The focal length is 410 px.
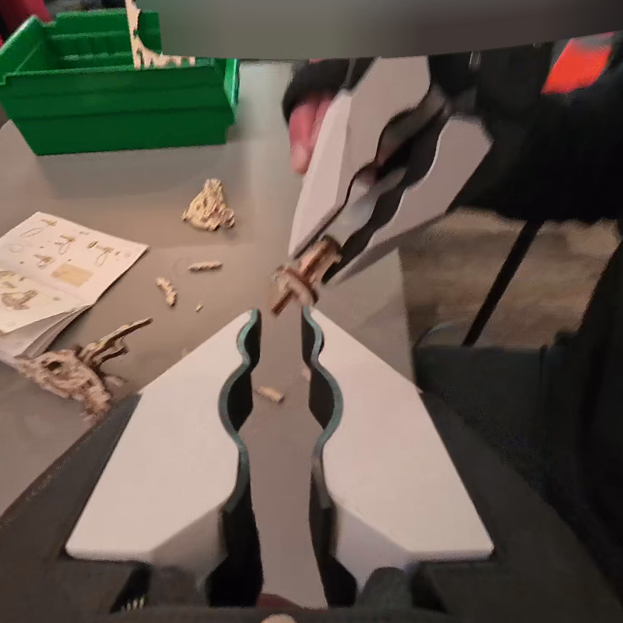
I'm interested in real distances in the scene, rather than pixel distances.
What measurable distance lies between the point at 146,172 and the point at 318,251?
0.46m

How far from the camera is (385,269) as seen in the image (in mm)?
425

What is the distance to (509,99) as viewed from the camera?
7.98 inches

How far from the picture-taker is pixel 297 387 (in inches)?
13.10

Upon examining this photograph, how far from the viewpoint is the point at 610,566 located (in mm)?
207

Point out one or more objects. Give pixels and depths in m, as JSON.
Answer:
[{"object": "green bin", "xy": [110, 103], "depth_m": 0.524}, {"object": "grey table", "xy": [89, 193], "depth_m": 0.513}]

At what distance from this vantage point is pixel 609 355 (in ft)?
0.77

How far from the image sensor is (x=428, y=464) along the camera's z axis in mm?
76

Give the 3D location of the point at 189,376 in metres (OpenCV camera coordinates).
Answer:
(-0.030, 0.016, 0.097)

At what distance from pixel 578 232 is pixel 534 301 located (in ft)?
1.39

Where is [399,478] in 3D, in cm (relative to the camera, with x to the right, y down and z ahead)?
(1.5, 3.1, 7.3)

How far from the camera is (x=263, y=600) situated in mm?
232

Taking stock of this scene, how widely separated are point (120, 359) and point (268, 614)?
0.34 m

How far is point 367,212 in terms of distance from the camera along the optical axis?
0.713 feet
